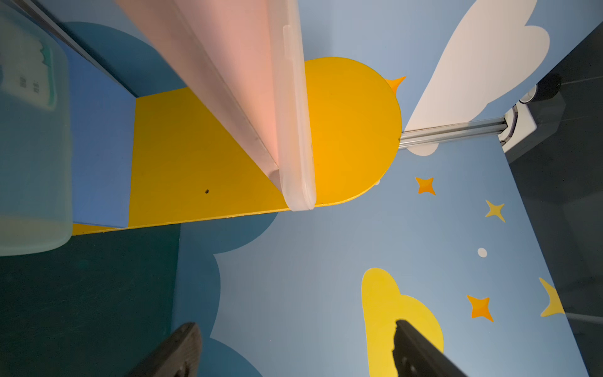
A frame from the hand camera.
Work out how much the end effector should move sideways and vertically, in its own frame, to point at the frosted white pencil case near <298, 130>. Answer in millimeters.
It's 1 millimeter right and 64 millimeters up in the gripper's frame.
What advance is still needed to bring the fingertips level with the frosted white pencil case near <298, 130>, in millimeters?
Roughly 96 millimeters ahead of the tips.
